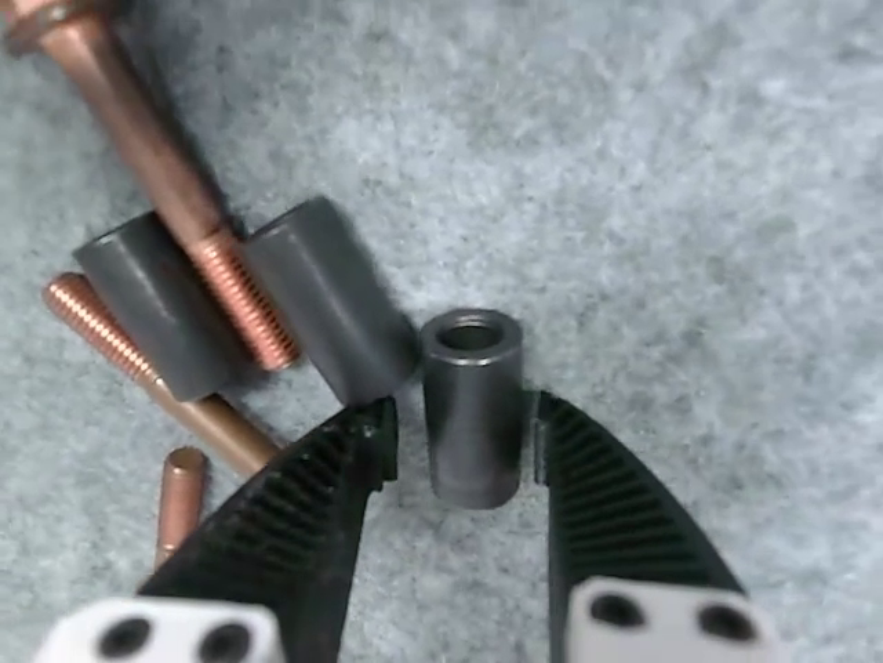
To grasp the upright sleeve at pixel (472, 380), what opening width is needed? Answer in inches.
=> 0.8 in
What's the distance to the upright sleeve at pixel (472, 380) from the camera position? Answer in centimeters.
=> 11.1 cm
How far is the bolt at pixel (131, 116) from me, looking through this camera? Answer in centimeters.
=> 10.3 cm
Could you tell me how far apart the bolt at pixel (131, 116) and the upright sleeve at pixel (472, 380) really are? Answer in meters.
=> 0.072 m
